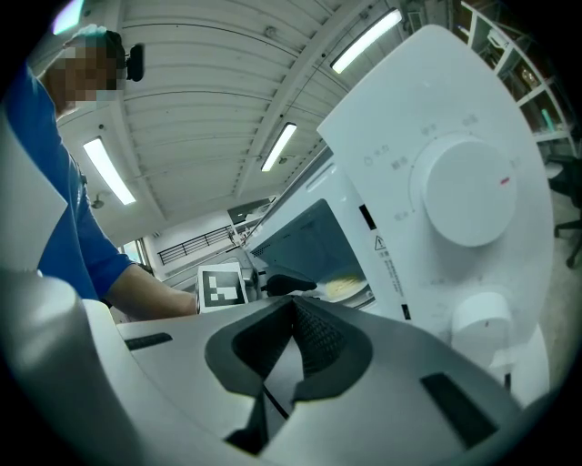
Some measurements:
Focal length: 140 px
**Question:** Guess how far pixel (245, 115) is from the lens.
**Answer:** That's 1.61 m.

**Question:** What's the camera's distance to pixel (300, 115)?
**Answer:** 2.04 m or so.

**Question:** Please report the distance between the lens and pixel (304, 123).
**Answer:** 2.28 m from the camera.

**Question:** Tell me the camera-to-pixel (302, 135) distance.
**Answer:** The depth is 2.63 m.

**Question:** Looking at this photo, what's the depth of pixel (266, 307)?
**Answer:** Depth: 0.08 m.

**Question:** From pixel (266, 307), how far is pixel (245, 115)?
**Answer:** My estimate is 2.39 m.

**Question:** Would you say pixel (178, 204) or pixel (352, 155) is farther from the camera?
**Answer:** I think pixel (178, 204).

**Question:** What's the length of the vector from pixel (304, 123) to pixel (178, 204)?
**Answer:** It comes to 3.19 m.

